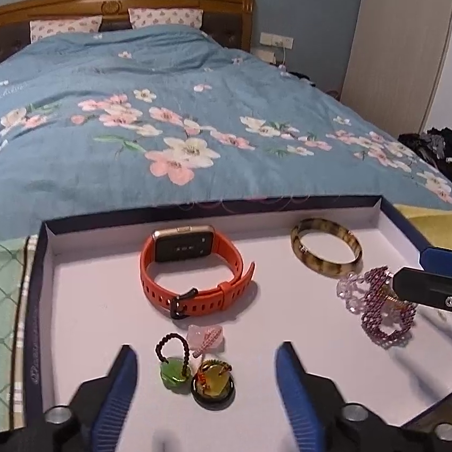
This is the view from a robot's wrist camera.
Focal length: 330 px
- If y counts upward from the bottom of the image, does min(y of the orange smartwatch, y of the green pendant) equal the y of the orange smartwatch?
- no
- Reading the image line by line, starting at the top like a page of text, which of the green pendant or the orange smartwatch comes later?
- the green pendant
